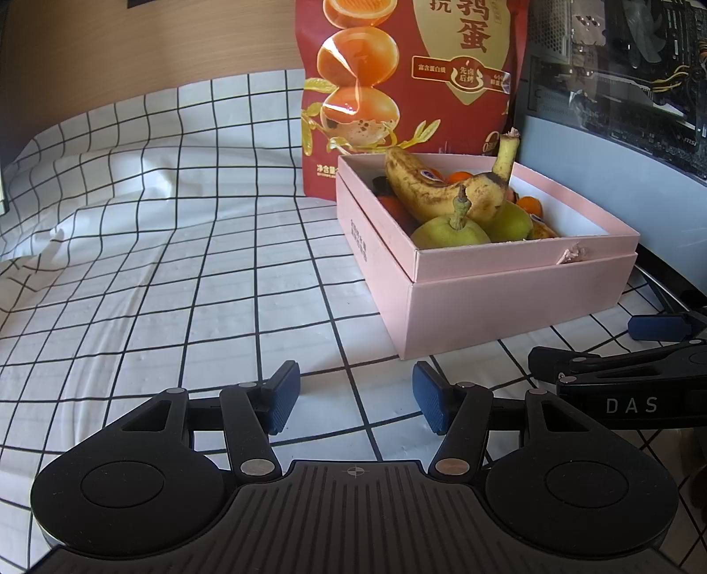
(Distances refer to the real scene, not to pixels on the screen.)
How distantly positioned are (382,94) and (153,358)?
0.307m

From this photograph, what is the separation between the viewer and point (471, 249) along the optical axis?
145mm

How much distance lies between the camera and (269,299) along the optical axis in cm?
22.3

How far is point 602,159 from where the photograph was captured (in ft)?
0.802

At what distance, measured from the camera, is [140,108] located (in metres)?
0.312

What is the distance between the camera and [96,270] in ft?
0.857

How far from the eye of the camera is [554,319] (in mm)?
195

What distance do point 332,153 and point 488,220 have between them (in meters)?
0.219

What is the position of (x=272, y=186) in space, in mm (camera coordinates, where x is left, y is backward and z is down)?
(96, -369, -124)

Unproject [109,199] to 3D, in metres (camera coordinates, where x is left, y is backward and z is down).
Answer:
(0.288, -0.299, -0.108)

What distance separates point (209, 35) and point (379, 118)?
248mm

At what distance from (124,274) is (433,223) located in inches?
10.56

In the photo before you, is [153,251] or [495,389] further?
[153,251]

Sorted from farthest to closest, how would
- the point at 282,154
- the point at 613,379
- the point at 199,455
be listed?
the point at 282,154
the point at 613,379
the point at 199,455

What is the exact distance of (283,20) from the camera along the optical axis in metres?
0.300

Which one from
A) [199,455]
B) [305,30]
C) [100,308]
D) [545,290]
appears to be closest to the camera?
[199,455]

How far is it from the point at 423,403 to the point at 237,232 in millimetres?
261

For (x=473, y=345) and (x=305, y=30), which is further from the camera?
(x=305, y=30)

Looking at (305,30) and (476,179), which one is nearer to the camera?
(476,179)

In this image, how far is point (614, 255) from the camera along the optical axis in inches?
6.98

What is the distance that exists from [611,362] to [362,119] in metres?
0.306

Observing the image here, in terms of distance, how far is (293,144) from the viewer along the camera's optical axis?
0.393 metres

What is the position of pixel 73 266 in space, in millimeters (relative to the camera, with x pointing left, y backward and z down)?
(313, -269, -28)
